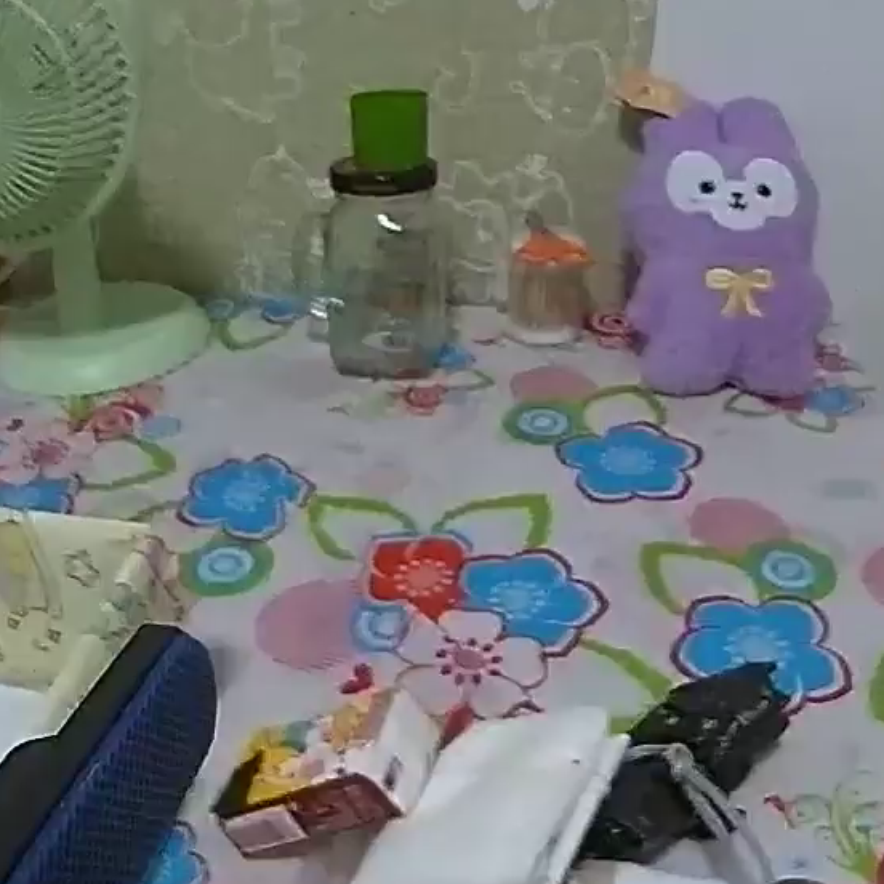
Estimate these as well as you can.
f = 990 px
Should the robot plan a wider path for the small carton at (354, 766) than for the purple plush rabbit?
Answer: no
Which one is the better candidate to cover up the other by being placed over it, the purple plush rabbit or the small carton at (354, 766)?
Answer: the purple plush rabbit
Facing the lens head-on, would the purple plush rabbit be off to your left or right?
Answer: left
Which half of the photo would you search to find the purple plush rabbit, left or right?
Answer: right
